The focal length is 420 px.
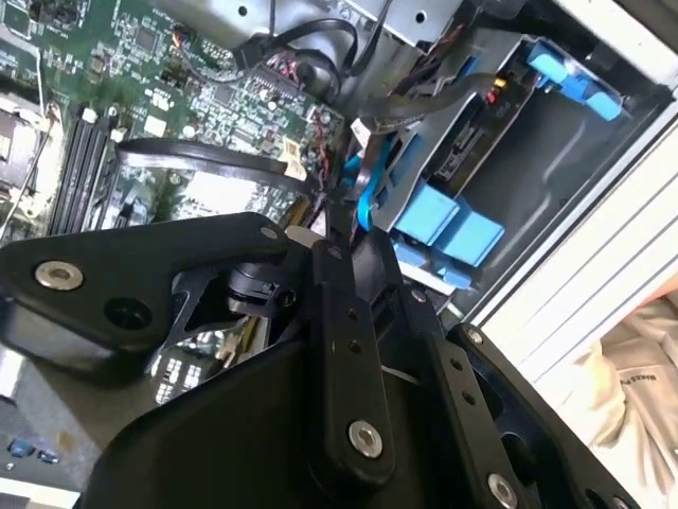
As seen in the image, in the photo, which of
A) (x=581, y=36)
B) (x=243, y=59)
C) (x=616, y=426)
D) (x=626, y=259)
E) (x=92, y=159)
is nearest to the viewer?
(x=581, y=36)

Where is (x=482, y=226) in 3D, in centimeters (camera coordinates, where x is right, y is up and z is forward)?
(7.3, 1.4, 21.1)

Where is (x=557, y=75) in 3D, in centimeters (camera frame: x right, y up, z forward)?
(9.0, 7.3, 17.0)

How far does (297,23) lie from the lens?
285mm

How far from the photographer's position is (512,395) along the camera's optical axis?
0.098m

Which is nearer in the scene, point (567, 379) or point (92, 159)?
point (92, 159)

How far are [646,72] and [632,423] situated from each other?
1.843 ft

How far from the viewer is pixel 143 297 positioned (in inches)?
2.79

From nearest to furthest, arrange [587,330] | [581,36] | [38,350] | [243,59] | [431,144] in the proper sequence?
[38,350] < [581,36] < [431,144] < [243,59] < [587,330]

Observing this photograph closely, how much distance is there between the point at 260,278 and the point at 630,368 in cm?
69.2

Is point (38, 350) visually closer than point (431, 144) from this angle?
Yes

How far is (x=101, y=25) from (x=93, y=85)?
0.129 feet

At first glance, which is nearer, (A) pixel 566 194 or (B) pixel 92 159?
(A) pixel 566 194

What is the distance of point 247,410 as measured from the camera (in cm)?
6.7

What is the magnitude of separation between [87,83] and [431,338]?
307 millimetres

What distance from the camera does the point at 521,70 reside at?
0.178 metres

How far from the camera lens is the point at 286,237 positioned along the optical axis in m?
0.114

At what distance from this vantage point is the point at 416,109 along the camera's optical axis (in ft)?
0.464

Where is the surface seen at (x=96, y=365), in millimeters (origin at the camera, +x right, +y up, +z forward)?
(-36, -17, 63)

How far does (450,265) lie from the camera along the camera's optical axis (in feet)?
0.733

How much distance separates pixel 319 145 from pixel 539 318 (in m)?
0.314

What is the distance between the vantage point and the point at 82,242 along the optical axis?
0.245 ft

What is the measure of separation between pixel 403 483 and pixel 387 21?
0.212 m
